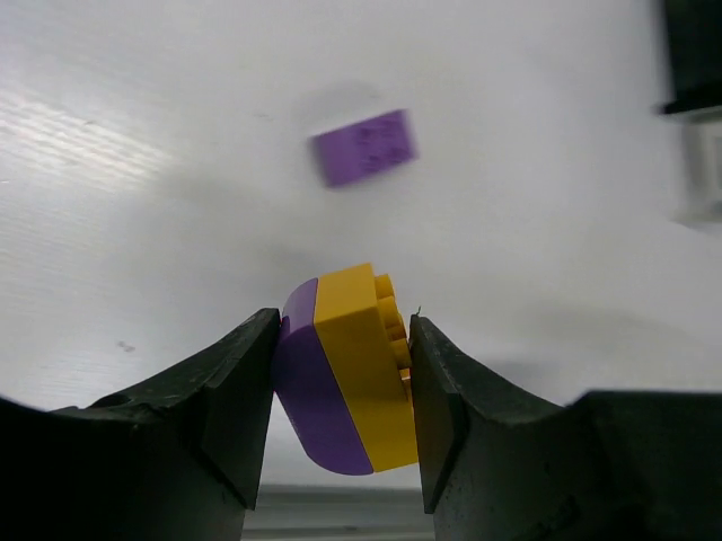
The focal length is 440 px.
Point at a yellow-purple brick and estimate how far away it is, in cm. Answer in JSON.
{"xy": [344, 379], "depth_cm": 13.3}
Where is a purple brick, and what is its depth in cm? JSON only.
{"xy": [364, 147], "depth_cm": 25.7}
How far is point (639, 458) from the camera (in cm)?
3.2
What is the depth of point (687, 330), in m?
0.485
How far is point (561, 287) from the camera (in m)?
0.394
